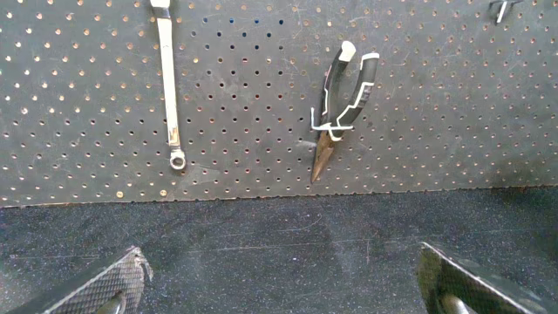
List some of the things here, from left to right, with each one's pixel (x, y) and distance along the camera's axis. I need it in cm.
1. silver wrench: [173, 128], 31.2 cm
2. black needle-nose pliers: [336, 119], 32.4 cm
3. black pegboard: [460, 98], 35.0 cm

